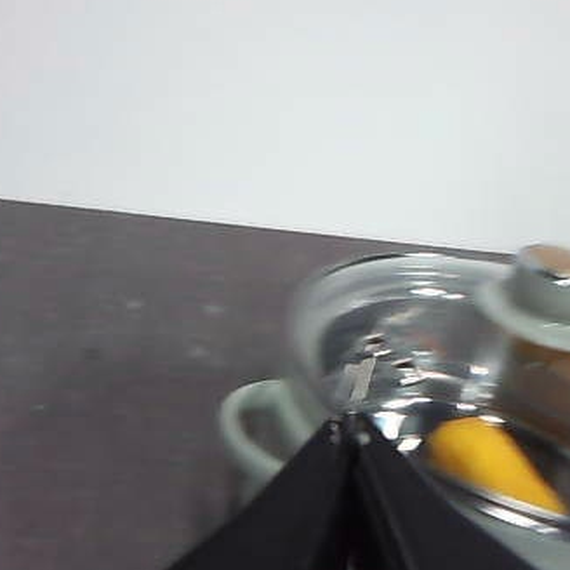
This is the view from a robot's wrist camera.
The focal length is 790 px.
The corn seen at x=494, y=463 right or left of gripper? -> Right.
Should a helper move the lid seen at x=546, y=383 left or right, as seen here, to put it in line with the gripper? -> Left.
